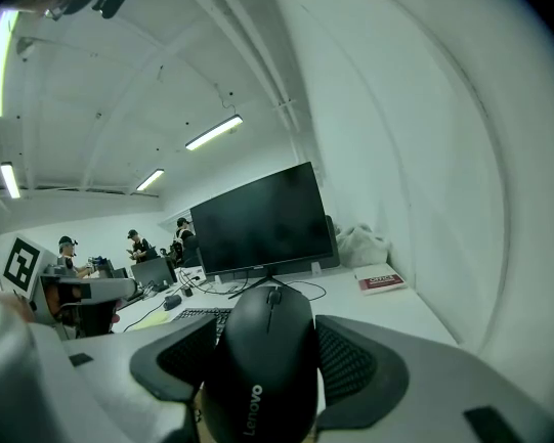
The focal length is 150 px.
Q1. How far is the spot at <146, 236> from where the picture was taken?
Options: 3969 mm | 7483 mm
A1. 3969 mm

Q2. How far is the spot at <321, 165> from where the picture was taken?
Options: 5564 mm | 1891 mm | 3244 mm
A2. 3244 mm

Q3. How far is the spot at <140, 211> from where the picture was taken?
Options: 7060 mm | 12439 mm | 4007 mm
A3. 4007 mm

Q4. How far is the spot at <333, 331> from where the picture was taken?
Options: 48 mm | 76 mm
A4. 76 mm

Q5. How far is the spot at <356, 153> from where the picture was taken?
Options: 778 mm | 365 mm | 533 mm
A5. 778 mm

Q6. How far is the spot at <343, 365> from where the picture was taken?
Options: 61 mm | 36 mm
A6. 61 mm

